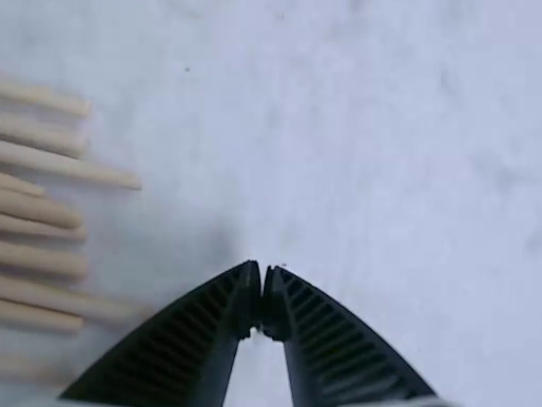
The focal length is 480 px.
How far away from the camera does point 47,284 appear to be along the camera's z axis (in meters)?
0.13

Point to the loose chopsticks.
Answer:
[8, 207]

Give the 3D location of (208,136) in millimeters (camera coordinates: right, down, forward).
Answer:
(-19, -20, 143)

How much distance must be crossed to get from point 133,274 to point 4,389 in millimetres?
43

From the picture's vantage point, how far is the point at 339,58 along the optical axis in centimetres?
15.6

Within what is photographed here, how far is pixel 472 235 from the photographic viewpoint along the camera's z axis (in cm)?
17.2

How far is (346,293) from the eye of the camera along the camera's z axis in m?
0.16

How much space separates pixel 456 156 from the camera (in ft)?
0.56

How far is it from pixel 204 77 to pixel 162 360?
84 millimetres

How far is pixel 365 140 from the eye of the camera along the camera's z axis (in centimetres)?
15.9

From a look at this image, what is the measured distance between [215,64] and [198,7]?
1.8 cm

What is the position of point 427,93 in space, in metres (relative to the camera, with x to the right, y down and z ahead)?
(0.054, -0.038, 0.166)

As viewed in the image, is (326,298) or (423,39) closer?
(326,298)

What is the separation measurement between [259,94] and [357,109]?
34 millimetres

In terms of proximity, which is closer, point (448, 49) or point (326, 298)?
point (326, 298)

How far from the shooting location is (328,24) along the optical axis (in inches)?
6.11

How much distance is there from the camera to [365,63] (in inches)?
6.27
